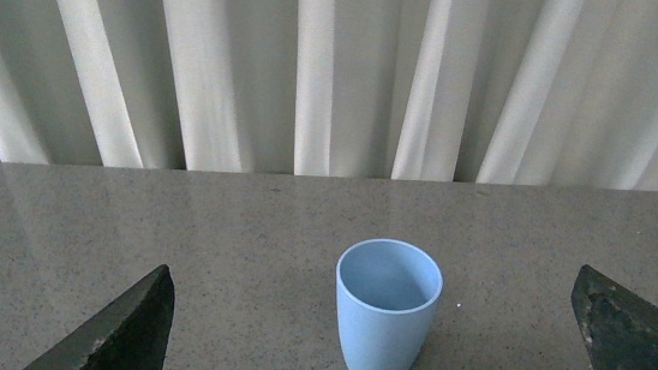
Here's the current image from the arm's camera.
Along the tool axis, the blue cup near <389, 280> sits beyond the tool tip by 23 centimeters.
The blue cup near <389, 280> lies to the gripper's right.
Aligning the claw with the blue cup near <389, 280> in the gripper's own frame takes 5 centimeters to the right and 20 centimeters down.
